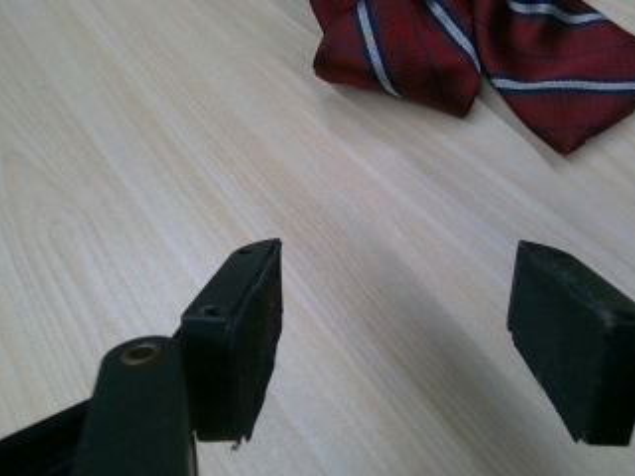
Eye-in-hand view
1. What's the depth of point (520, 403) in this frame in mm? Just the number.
135
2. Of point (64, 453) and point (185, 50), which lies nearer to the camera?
point (64, 453)
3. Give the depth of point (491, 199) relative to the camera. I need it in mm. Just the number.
159
